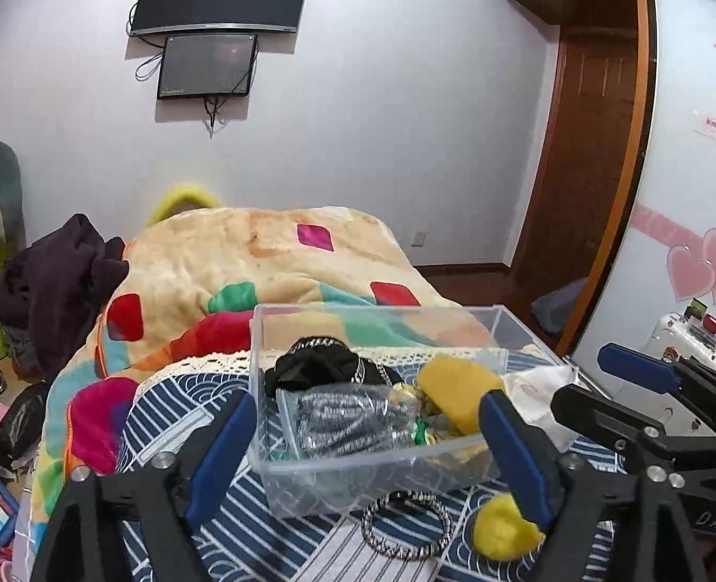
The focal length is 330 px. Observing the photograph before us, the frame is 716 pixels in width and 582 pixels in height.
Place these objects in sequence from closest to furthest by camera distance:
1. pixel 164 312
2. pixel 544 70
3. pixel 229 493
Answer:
1. pixel 229 493
2. pixel 164 312
3. pixel 544 70

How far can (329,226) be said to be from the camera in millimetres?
810

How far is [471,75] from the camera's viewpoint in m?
1.496

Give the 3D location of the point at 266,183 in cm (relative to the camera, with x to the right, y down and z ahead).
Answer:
(-41.9, -49.5, 140.6)

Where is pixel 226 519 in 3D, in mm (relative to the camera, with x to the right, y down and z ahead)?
(-87, 145, 158)

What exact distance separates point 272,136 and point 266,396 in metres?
1.353

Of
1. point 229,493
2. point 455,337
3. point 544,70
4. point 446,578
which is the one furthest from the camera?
point 544,70

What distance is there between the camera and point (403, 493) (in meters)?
0.176

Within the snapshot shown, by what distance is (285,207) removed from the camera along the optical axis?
59.11 inches

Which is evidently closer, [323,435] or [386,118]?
[323,435]

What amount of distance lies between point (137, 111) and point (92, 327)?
1058 mm

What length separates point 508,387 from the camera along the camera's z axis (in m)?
0.233

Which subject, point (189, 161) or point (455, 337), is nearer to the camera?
point (455, 337)

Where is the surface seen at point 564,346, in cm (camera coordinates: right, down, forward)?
(93.4, 24.0, 124.4)

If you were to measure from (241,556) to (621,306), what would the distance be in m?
1.443

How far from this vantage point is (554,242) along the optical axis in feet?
6.143

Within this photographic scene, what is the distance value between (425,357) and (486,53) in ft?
6.475

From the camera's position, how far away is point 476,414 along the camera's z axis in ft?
0.566

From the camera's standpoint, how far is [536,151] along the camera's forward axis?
1.900 m

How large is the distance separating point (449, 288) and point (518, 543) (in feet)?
6.240

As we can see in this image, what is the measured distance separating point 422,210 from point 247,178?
3.257 ft

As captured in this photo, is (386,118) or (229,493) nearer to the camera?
(229,493)

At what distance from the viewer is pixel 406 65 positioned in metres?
1.352
